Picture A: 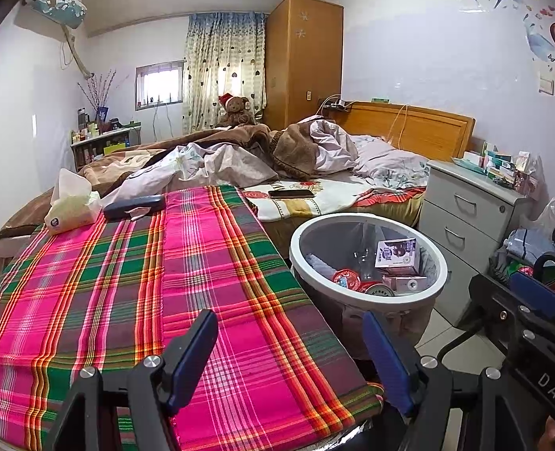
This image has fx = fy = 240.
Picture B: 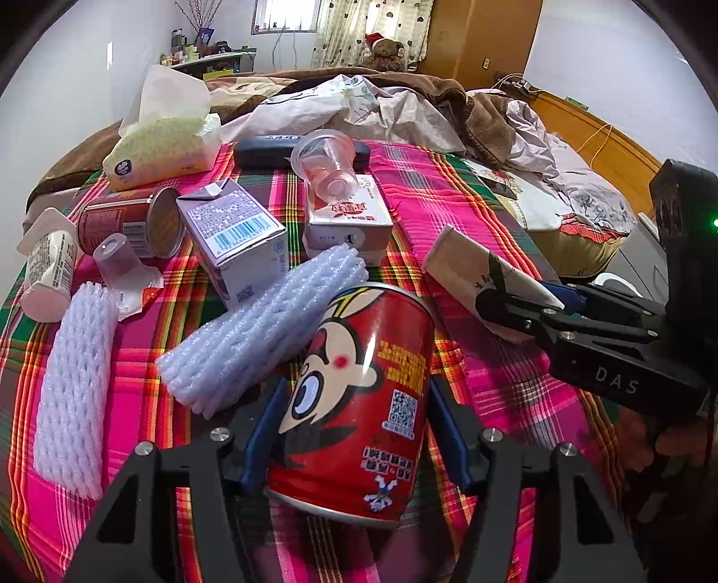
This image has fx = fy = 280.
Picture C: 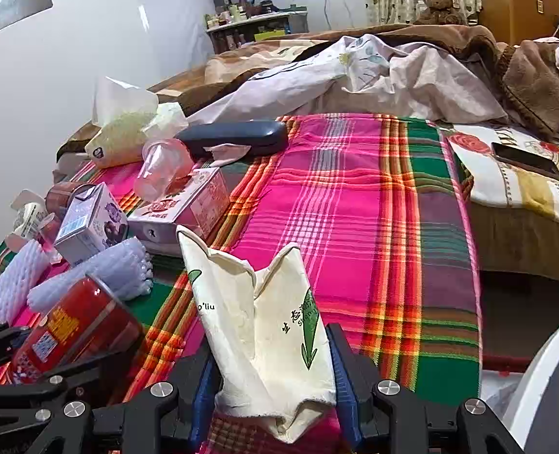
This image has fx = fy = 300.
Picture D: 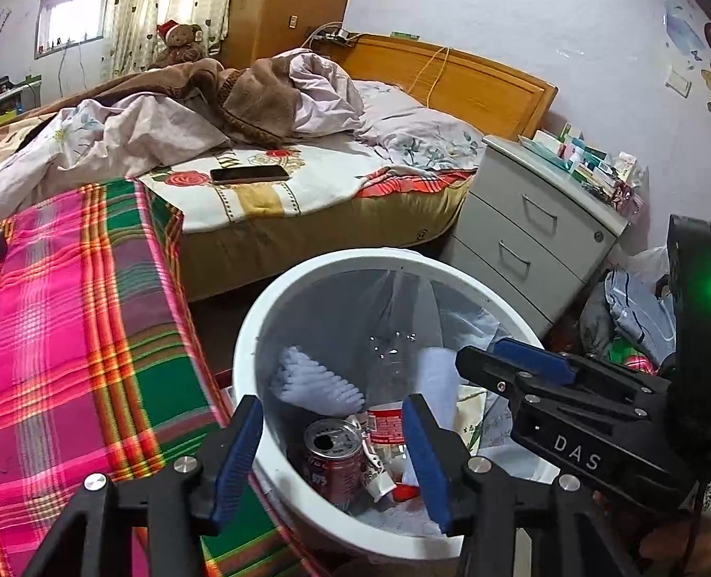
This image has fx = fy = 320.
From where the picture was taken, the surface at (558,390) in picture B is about 14 cm away.
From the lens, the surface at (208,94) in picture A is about 235 cm away.
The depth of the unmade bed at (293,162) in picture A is 105 cm.
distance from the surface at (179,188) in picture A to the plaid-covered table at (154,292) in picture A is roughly 59 cm
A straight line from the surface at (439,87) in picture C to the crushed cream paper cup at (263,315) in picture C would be 66 cm long.
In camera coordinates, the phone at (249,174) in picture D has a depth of 61 cm.
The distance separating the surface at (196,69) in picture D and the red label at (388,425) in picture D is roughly 83 cm.
